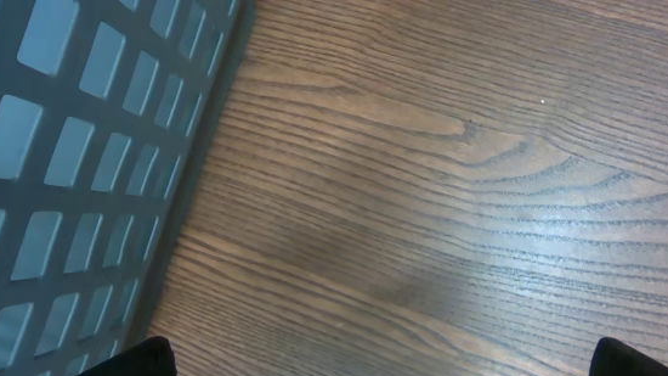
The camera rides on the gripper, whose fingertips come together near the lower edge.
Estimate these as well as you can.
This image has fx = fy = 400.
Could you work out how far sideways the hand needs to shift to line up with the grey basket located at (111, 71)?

Left: 9.9cm.

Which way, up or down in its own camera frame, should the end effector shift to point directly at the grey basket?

Up.

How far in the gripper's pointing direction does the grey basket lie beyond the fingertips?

8.5cm.

